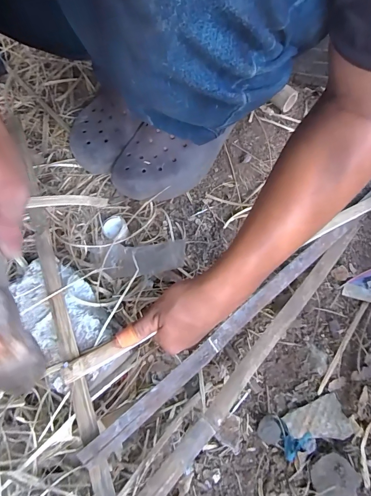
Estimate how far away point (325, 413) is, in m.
0.36
